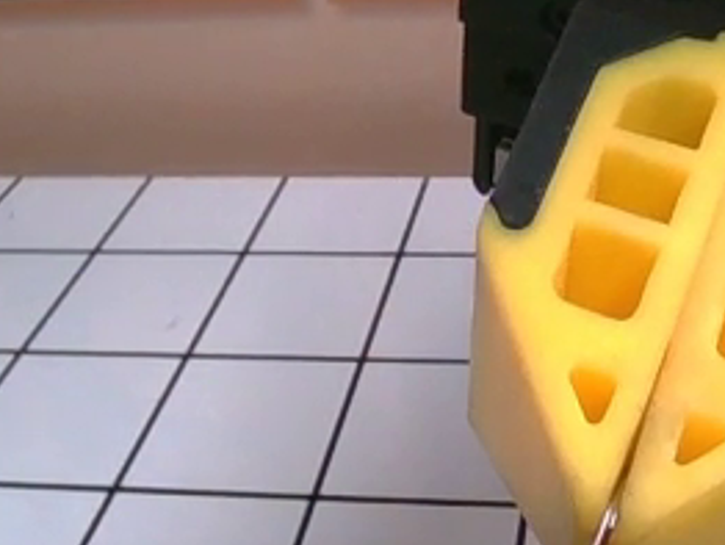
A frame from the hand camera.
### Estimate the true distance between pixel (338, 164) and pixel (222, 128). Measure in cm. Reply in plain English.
9.0 cm or so.

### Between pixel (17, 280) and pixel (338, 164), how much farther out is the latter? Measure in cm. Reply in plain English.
Approximately 11.6 cm.

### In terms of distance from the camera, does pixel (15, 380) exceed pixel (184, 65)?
nope

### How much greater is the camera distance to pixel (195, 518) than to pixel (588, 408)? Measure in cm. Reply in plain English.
Just about 40.8 cm.

